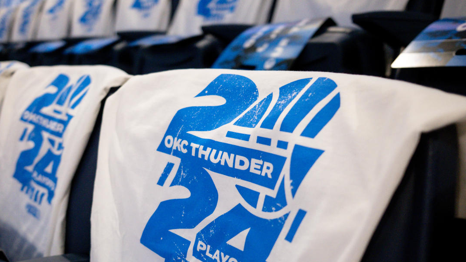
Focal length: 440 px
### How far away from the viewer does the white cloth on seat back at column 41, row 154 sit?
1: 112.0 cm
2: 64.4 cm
1: 112.0 cm

